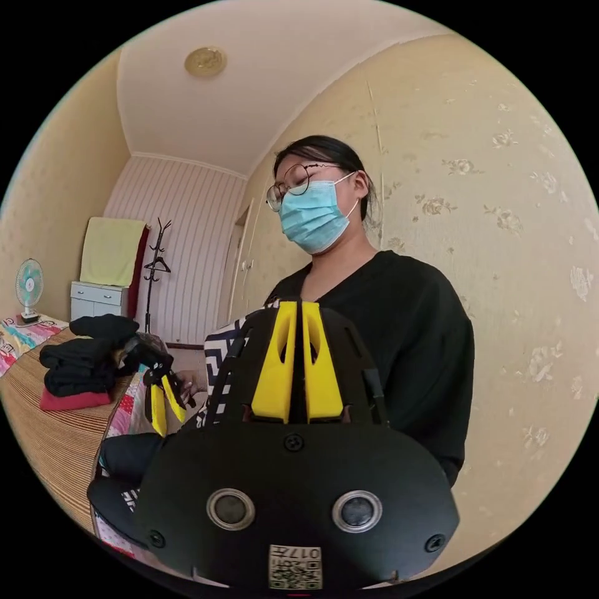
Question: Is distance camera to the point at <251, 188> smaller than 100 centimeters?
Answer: no

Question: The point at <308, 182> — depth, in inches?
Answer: The depth is 12 inches.

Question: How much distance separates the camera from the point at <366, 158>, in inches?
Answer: Around 23 inches.

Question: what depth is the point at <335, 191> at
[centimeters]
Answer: 30 centimeters, roughly.

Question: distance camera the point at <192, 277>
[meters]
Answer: Depth: 2.58 meters.

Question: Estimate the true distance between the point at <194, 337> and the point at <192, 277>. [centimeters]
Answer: Around 105 centimeters, point to point.

